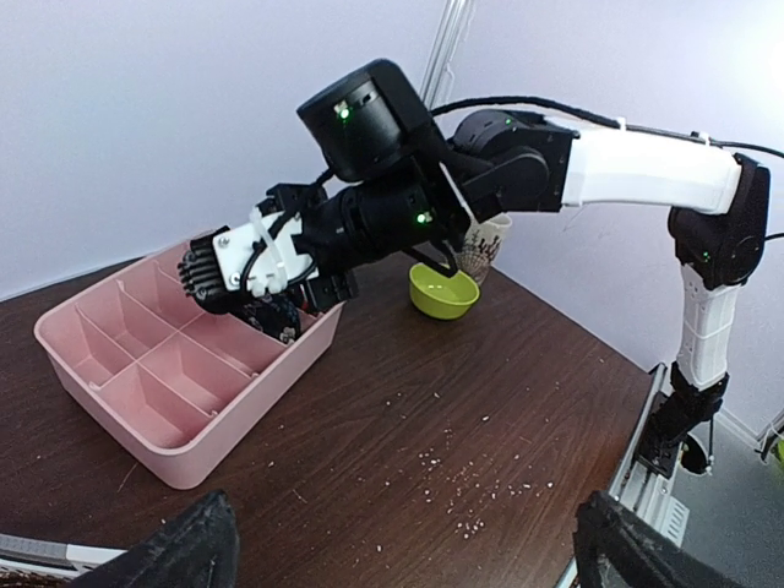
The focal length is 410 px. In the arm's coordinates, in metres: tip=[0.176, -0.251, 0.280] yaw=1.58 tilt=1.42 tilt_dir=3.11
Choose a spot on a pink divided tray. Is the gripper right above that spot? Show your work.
Pink divided tray: at (227, 373)
Going straight down, the gripper lands: below the picture
Error right in the picture ≈ -0.126 m
Error up in the picture ≈ 0.230 m
Picture right, in the arm's axes = (cos(yaw), sin(yaw)) = (cos(1.58), sin(1.58)) = (-0.009, 1.000)
Picture up, in the arm's axes = (-sin(yaw), cos(yaw)) = (-1.000, -0.009)
Move = error right · picture right + error up · picture up = -0.126 · (-0.009, 1.000) + 0.230 · (-1.000, -0.009) = (-0.229, -0.128) m
Goal = tip + move = (0.176, -0.251) + (-0.229, -0.128) = (-0.053, -0.379) m
Distance to move = √((-0.229)² + (-0.128)²) = 0.262 m
Lined up (within 0.02 m)? 0.262 ≥ 0.02, so no
